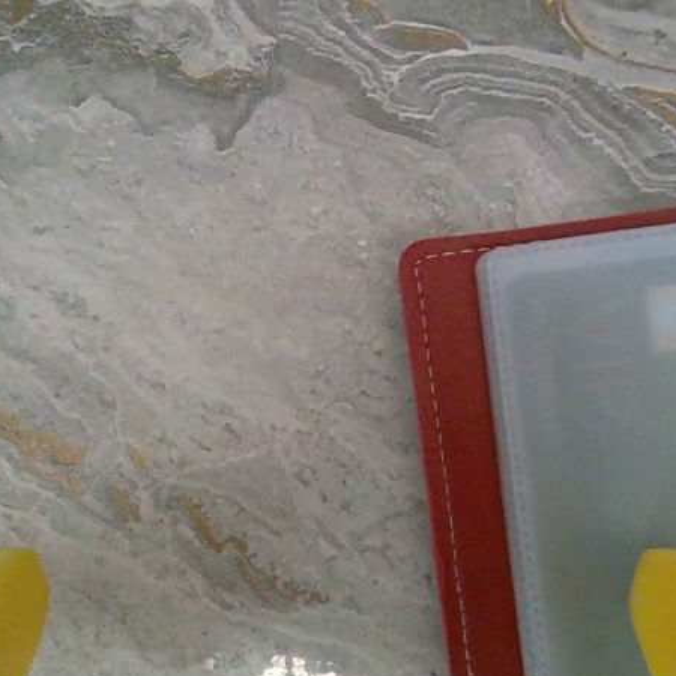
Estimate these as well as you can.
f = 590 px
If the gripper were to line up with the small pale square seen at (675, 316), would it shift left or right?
right
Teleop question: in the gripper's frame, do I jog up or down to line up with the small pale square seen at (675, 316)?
up
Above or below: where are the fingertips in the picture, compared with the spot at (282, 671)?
above
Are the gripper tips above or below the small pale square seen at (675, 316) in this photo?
below
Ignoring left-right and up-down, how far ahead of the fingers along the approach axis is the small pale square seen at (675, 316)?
approx. 1.2 inches
